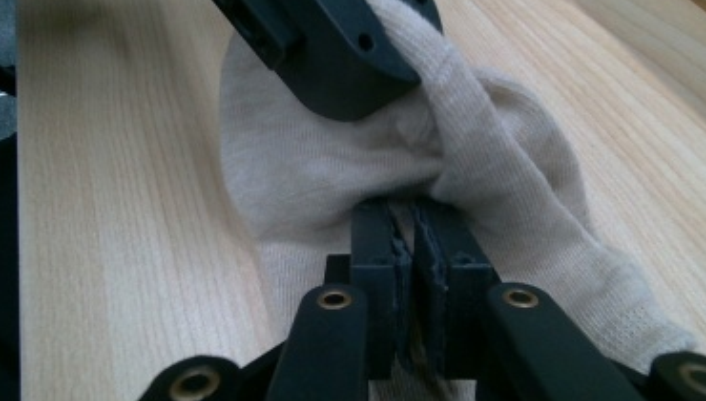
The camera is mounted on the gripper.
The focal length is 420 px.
So how far away from us is the beige knitted sock at pixel (325, 176) in this picture? Tell me briefly.
Answer: Estimated at 92mm.
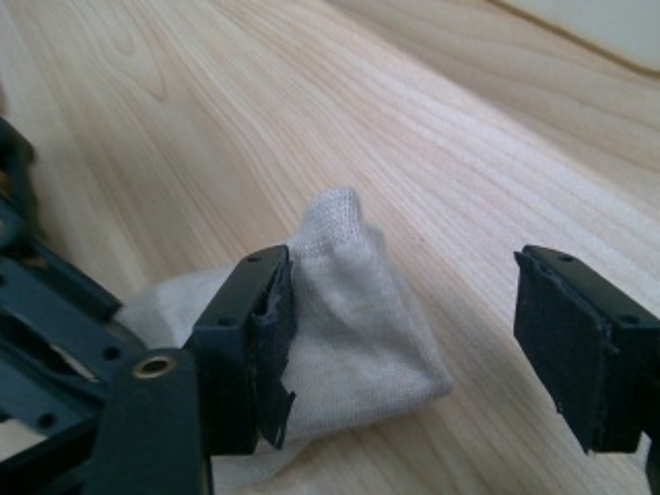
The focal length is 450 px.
So how far away from us is the spot at pixel (240, 147) in this picture? Tell me briefly.
Answer: Estimated at 178mm.
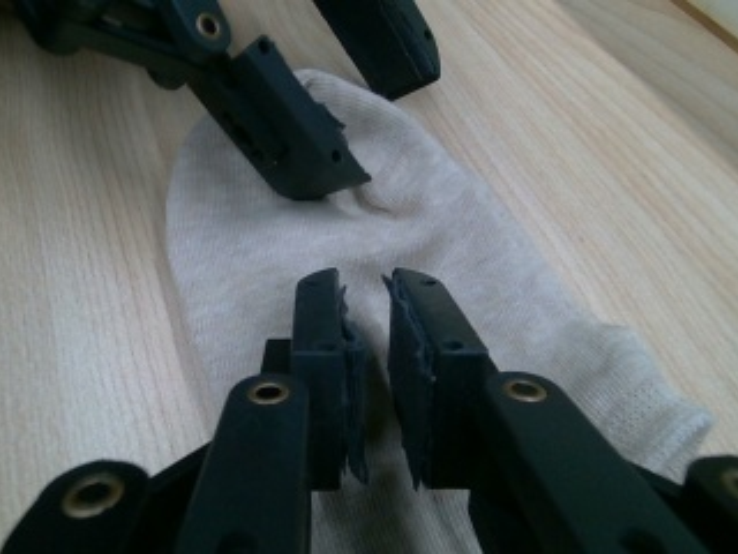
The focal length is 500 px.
So how far away from us is the spot at pixel (204, 430) in this picture? Tell me briefly.
Answer: Estimated at 101mm.
